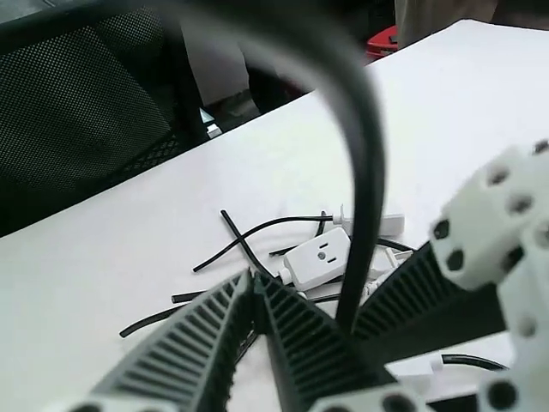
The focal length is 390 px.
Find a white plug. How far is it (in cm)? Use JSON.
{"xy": [317, 261], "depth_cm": 27.6}
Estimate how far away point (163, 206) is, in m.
0.421
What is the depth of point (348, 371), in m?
0.086
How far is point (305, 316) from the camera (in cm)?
10.4
